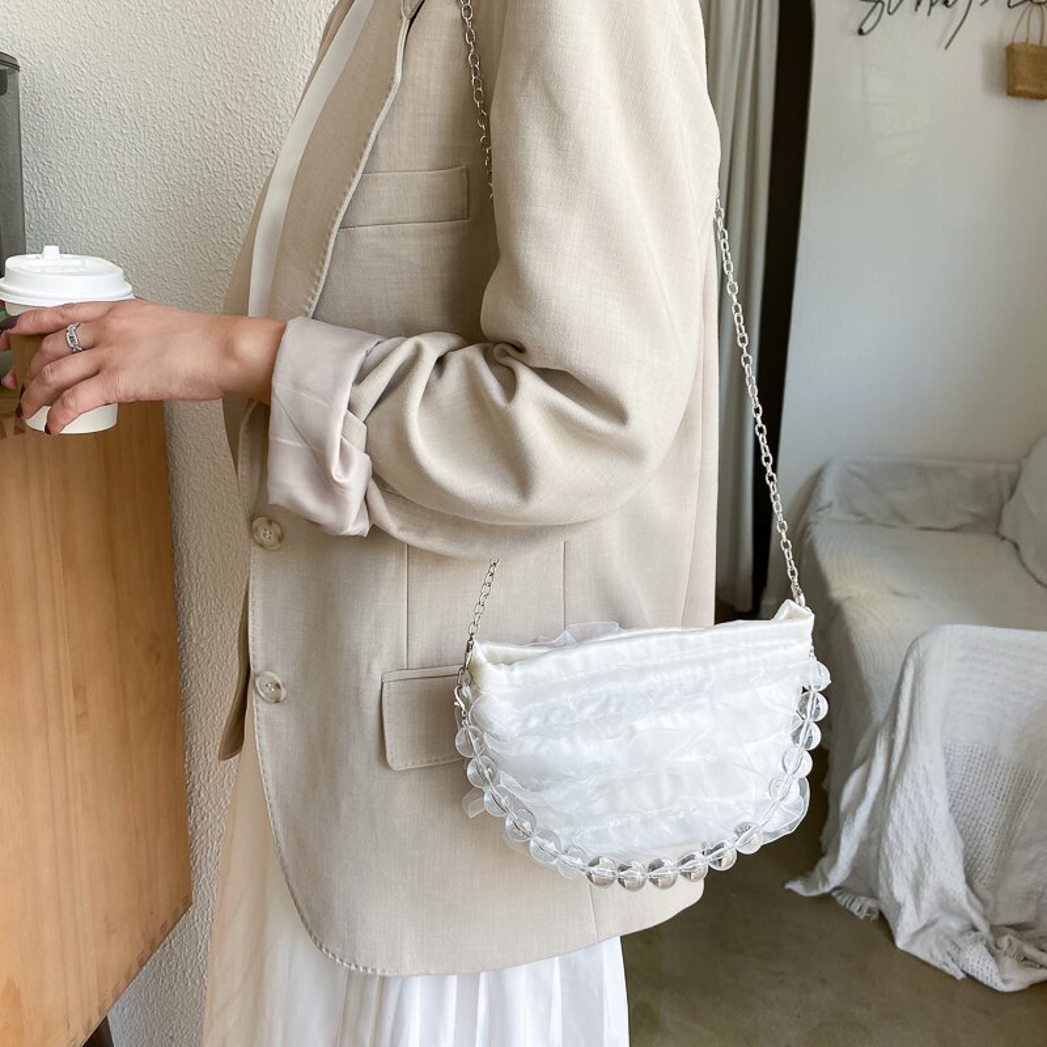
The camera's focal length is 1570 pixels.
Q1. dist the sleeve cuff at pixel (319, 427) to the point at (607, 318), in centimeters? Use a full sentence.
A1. Going straight from the sleeve cuff at pixel (319, 427) to the point at (607, 318) covers 20 cm.

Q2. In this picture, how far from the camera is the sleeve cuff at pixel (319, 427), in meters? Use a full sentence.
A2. Looking through the camera, the sleeve cuff at pixel (319, 427) is about 1.00 m away.

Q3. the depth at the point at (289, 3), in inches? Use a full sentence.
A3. In camera coordinates, the point at (289, 3) has a depth of 54 in.

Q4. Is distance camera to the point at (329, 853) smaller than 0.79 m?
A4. No.

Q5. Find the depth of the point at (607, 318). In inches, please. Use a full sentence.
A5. The depth of the point at (607, 318) is 38 in.

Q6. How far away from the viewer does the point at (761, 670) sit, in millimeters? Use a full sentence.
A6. From the viewpoint of this photo, the point at (761, 670) is 1141 mm away.

